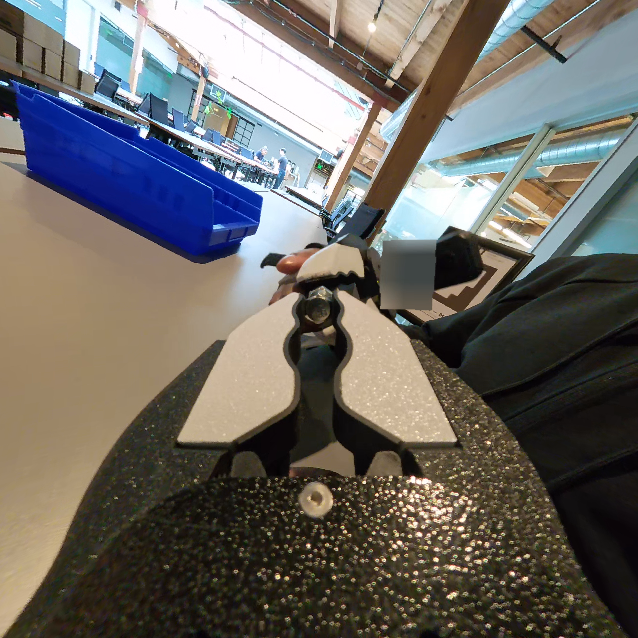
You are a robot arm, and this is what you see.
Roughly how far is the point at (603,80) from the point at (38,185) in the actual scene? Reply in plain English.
The real-world distance between the point at (603,80) and the point at (38,185) is approximately 134.5 in.
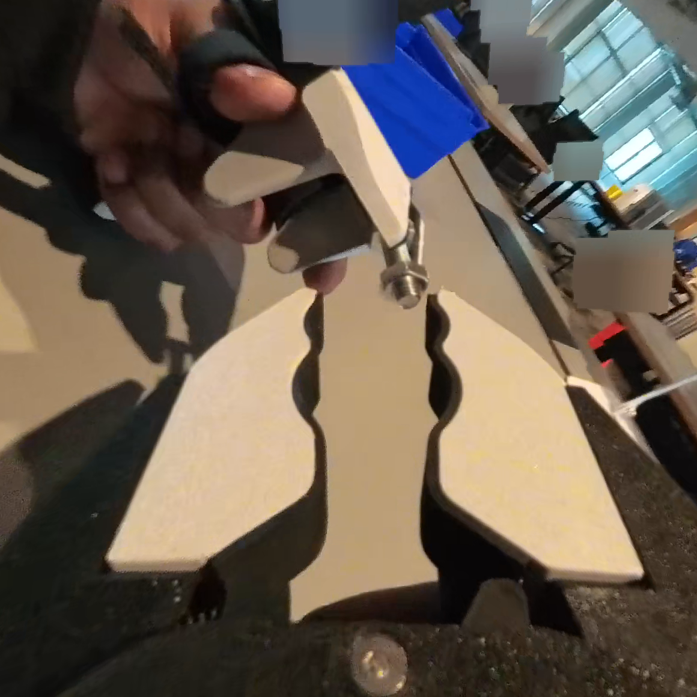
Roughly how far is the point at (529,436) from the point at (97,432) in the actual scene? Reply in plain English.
The real-world distance between the point at (529,436) and the point at (97,432) is approximately 6.2 in.
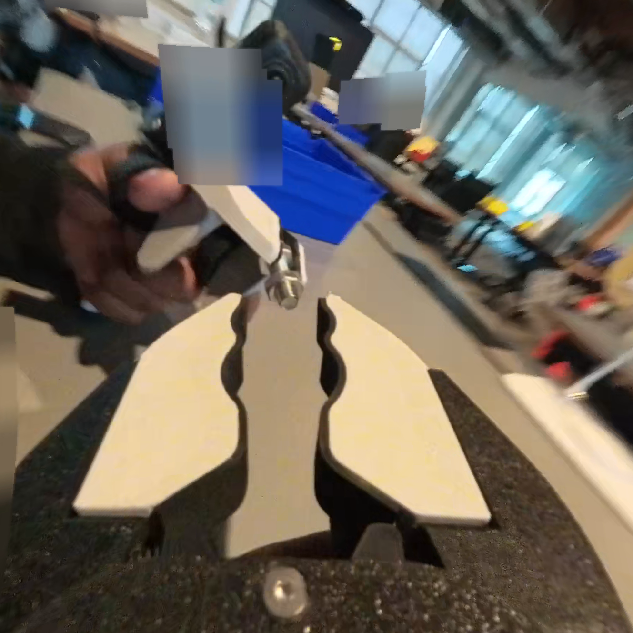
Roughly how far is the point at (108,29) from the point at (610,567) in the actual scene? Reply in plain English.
The real-world distance between the point at (108,29) and the point at (610,567) is approximately 76.5 in.
